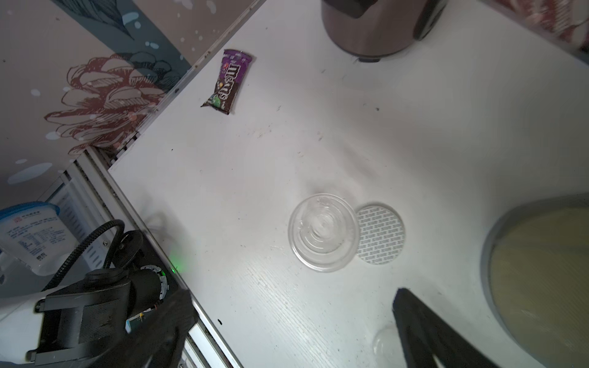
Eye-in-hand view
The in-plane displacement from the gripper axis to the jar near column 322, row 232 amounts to 4.7 cm to the right and 13.8 cm down.
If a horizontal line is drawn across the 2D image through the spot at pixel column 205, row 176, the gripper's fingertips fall below it.
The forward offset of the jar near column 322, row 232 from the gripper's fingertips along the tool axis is 21.2 cm.
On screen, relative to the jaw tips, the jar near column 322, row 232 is higher.
